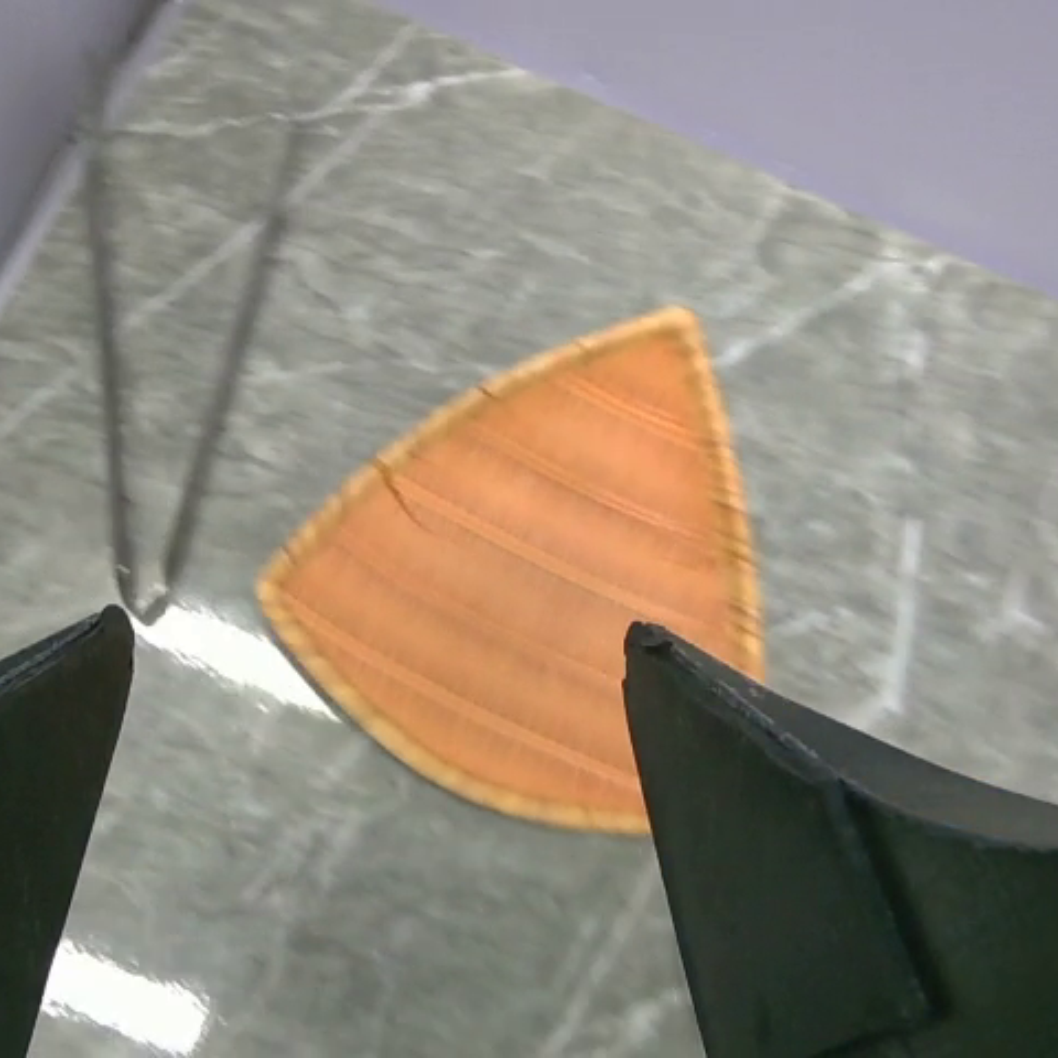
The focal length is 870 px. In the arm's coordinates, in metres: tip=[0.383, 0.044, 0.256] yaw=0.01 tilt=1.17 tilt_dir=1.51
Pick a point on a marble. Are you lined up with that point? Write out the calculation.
Marble: at (287, 898)
Spot straight below the gripper: (307, 728)
Gap right in the image ≈ -0.006 m
Gap up in the image ≈ -0.070 m
Image right, in the arm's axes = (cos(yaw), sin(yaw)) = (cos(0.01), sin(0.01)) = (1.000, 0.010)
Image up, in the arm's axes = (-sin(yaw), cos(yaw)) = (-0.010, 1.000)
Move = gap right × image right + gap up × image up = -0.006 × (1.000, 0.010) + (-0.070) × (-0.010, 1.000) = (-0.005, -0.070) m
Goal = tip + move = (0.383, 0.044) + (-0.005, -0.070) = (0.378, -0.026) m
Length of the move = √((-0.005)² + (-0.070)²) = 0.070 m
Lined up (within 0.02 m)? 0.070 ≥ 0.02, so no
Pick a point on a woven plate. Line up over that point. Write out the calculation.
Woven plate: at (459, 596)
Spot straight below the gripper: (307, 728)
Gap right in the image ≈ 0.065 m
Gap up in the image ≈ 0.058 m
Image right, in the arm's axes = (cos(yaw), sin(yaw)) = (cos(0.01), sin(0.01)) = (1.000, 0.010)
Image up, in the arm's axes = (-sin(yaw), cos(yaw)) = (-0.010, 1.000)
Move = gap right × image right + gap up × image up = 0.065 × (1.000, 0.010) + 0.058 × (-0.010, 1.000) = (0.064, 0.059) m
Goal = tip + move = (0.383, 0.044) + (0.064, 0.059) = (0.447, 0.103) m
Length of the move = √(0.064² + 0.059²) = 0.087 m
Lined up to begin with (within 0.02 m)? 0.087 ≥ 0.02, so no
